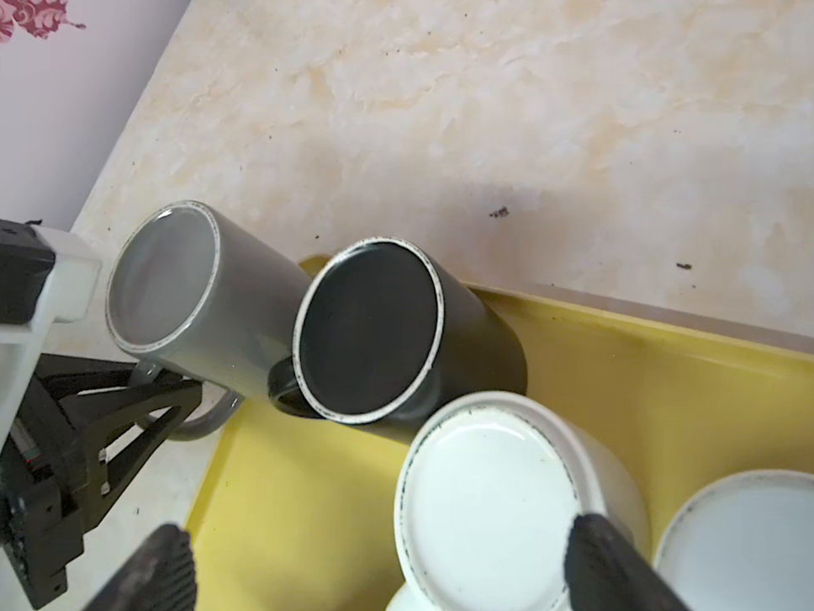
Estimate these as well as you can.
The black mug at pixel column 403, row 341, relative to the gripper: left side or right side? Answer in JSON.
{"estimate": "right"}
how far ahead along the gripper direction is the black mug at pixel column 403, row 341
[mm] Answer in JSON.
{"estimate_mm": 129}
